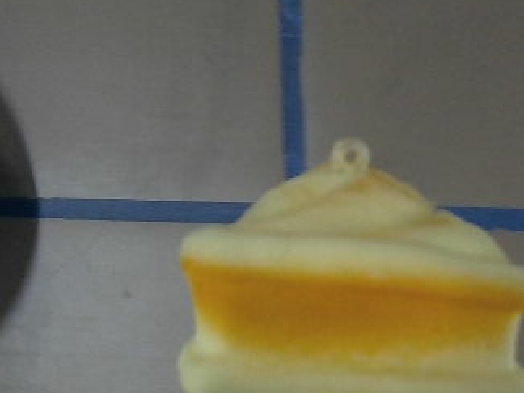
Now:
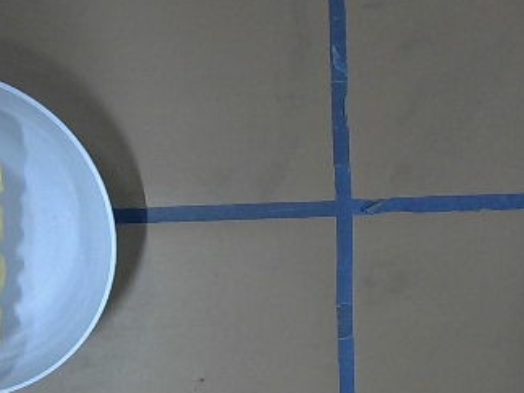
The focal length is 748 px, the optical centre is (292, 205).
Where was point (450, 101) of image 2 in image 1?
[451, 66]
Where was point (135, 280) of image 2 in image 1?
[25, 293]
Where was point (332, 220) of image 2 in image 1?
hidden
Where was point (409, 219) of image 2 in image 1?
hidden
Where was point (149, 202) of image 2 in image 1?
[42, 192]
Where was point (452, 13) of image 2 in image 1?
out of view
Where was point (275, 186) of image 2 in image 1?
[204, 178]
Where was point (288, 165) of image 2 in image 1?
[222, 150]
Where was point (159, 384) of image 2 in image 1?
out of view
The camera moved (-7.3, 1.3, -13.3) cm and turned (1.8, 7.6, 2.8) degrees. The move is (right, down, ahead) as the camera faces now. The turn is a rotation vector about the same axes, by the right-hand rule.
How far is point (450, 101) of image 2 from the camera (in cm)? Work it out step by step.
Match in image 1: (451, 66)
Lens distortion: small
Without the rotation = (451, 66) rotated by (-1.8, -7.6, -2.8) degrees = (343, 88)
Parallax in x = 343 − 450 = -107 px
Pixels from centre = 343 − 292 = 51 px
Depth = (focal length × move right − pixels from centre × move ahead) / parallax = (748 × (-7.3) − 51 × (-13.3)) / (-107) = (-5460.4 − (-678.3)) / (-107) = -4782.1 / (-107) = 44.7 cm
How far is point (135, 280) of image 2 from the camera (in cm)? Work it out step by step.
Match in image 1: (25, 293)
Lens distortion: small
Without the rotation = (25, 293) rotated by (-1.8, -7.6, -2.8) degrees = (-89, 339)
Parallax in x = -89 − 135 = -224 px
Pixels from centre = -89 − 292 = -381 px
Depth = (focal length × move right − pixels from centre × move ahead) / parallax = (748 × (-7.3) − (-381) × (-13.3)) / (-224) = (-5460.4 − 5067.3) / (-224) = -10527.7 / (-224) = 47.0 cm
